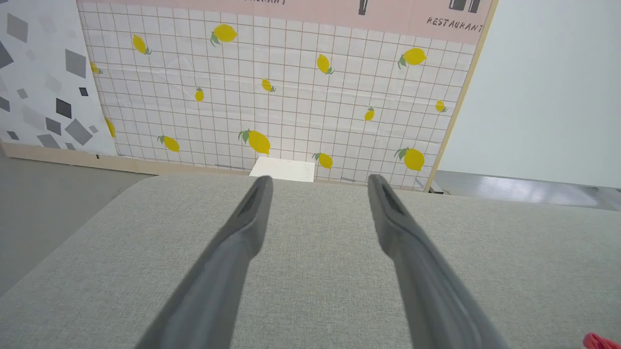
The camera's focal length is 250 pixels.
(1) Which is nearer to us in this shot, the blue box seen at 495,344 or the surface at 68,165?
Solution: not in frame
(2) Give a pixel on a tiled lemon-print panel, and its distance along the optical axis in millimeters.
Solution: 272,95, 827 mm
